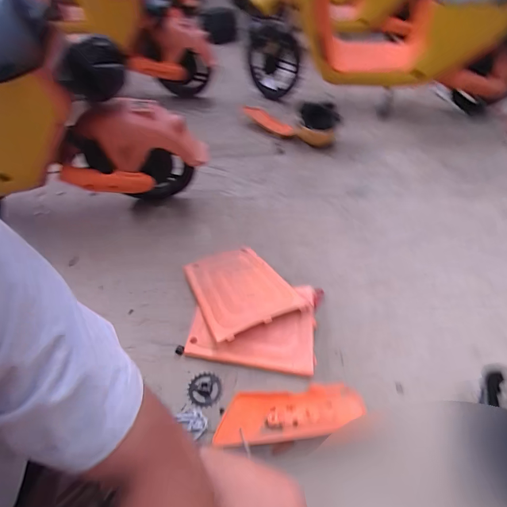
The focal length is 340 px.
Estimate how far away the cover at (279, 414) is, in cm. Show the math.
Endpoints: (217, 427), (366, 411)
True size ≈ 34.4 cm
Apparent size = sqrt((366 - 217)^2 + (427 - 411)^2) = 150 px
Depth = focal length * true size / apparent size = 340 * 34.4 / 150 = 78.0 cm
